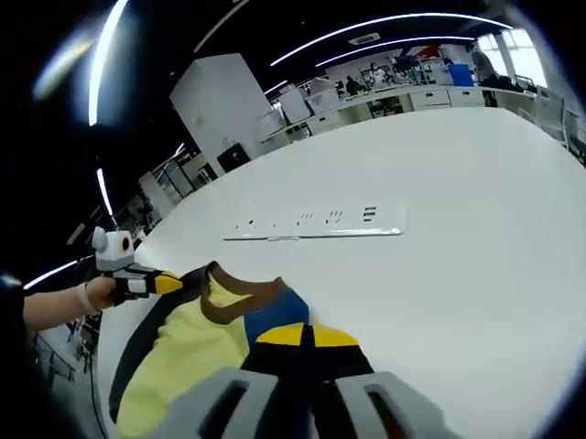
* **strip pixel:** [316, 225]
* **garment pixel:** [183, 357]
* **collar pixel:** [241, 300]
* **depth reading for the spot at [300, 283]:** 18.0 cm
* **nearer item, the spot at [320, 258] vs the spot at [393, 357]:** The spot at [393, 357]
